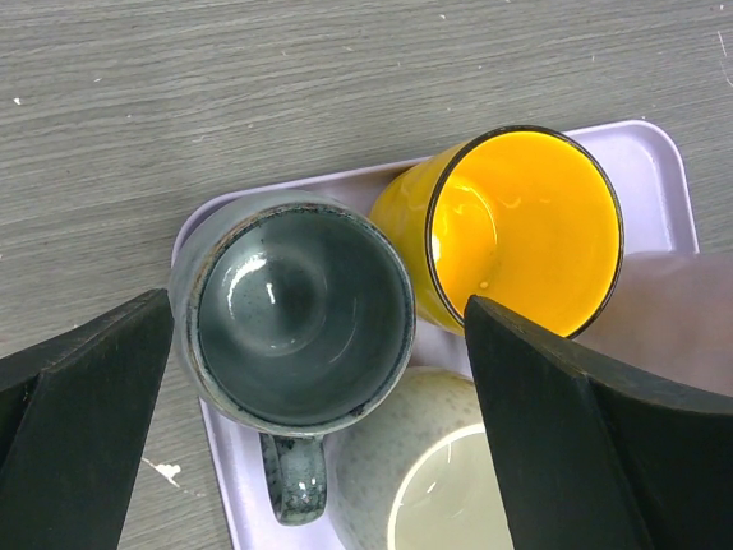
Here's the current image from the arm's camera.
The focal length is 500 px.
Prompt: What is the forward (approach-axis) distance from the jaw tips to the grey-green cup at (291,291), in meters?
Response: approx. 0.057 m

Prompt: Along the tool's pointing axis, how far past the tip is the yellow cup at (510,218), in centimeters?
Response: approx. 9.3 cm

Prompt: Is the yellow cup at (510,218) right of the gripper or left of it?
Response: right

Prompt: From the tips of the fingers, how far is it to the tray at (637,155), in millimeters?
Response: approx. 264 mm

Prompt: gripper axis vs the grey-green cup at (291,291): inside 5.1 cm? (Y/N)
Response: N

